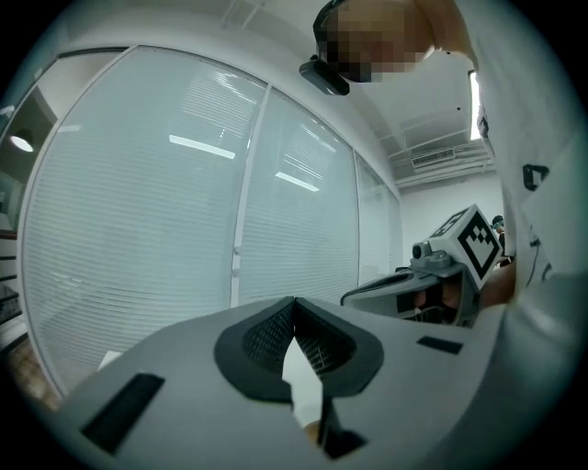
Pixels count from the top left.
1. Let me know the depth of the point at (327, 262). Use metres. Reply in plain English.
The distance from the camera to the point at (327, 262) is 1.012 m.
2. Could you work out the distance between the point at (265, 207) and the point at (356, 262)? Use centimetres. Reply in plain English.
The 3D distance between the point at (265, 207) and the point at (356, 262) comes to 104.6 cm.
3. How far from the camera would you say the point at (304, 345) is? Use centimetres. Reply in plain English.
The camera sees the point at (304, 345) at a depth of 8.8 cm.
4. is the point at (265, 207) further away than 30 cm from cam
Yes
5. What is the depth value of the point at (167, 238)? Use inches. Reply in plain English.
The distance between the lens and the point at (167, 238) is 17.3 in.
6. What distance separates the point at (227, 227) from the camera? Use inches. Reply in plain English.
The point at (227, 227) sits 23.6 in from the camera.
